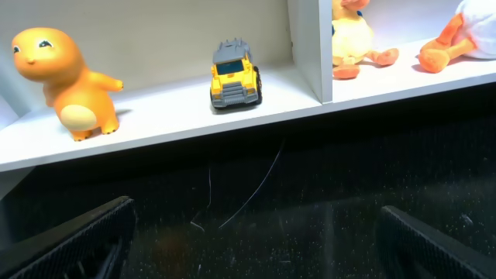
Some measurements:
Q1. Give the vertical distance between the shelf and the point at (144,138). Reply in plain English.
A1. Its height is 0.0 cm.

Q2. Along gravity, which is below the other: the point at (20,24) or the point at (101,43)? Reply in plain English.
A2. The point at (101,43) is lower.

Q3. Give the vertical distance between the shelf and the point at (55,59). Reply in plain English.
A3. It's 10.7 cm up.

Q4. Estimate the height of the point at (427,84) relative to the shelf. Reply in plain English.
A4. Its height is 0.0 cm.

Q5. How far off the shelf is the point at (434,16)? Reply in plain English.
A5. Its height is 2.5 cm.

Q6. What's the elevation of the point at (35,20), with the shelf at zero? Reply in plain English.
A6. It's 14.3 cm up.

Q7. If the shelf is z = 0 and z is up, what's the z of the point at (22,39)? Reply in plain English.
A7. It's 13.2 cm up.

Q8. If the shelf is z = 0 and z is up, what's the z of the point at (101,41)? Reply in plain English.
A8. Its height is 9.2 cm.

